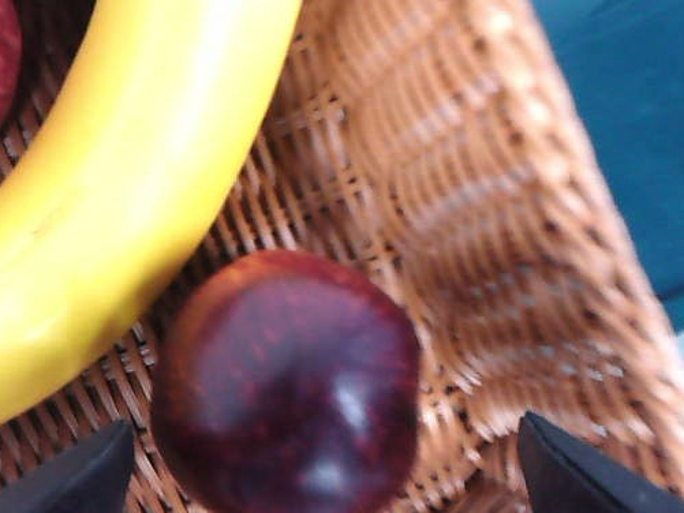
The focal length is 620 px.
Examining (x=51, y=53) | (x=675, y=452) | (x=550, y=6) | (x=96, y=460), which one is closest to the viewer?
(x=96, y=460)

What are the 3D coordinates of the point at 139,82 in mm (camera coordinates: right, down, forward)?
(-42, -36, 130)

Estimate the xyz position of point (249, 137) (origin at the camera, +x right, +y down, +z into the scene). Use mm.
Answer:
(-21, -27, 144)

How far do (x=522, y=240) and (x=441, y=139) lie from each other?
0.031 metres

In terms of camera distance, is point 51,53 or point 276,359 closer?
point 276,359

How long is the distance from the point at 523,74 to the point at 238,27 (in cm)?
6.0

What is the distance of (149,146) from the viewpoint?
13.0 cm

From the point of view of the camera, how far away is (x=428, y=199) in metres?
0.159

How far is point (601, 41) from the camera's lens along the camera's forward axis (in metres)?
0.196

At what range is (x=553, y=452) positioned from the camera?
104mm

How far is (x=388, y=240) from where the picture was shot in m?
0.177

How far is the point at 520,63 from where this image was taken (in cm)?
13.1

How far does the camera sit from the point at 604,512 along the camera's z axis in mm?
89

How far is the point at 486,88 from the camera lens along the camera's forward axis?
0.443ft

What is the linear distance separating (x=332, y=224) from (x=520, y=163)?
0.197 feet

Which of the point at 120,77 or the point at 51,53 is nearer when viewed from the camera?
the point at 120,77

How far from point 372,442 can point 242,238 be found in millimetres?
77

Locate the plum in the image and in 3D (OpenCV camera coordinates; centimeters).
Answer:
[288,388], at (-1.0, 2.4, 11.3)
